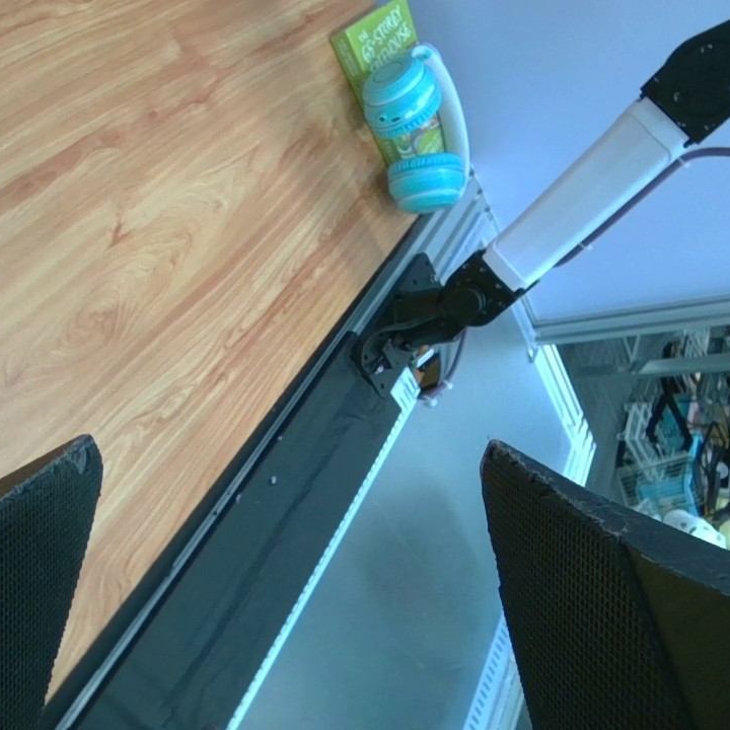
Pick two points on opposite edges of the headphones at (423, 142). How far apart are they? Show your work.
Physical size ~ 16.0 cm
Endpoints: (395, 58), (445, 207)
Size in pixels = sqrt((445 - 395)**2 + (207 - 58)**2) = 157 px
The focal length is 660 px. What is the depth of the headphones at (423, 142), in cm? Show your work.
Depth = focal length * physical size / size in pixels = 660 * 16.0 / 157 = 67.3 cm
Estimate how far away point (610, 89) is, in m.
0.77
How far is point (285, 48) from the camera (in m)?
0.66
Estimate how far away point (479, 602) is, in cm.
83.0
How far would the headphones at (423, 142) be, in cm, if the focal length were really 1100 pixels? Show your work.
Depth = focal length * physical size / size in pixels = 1100 * 16.0 / 157 = 112.1 cm
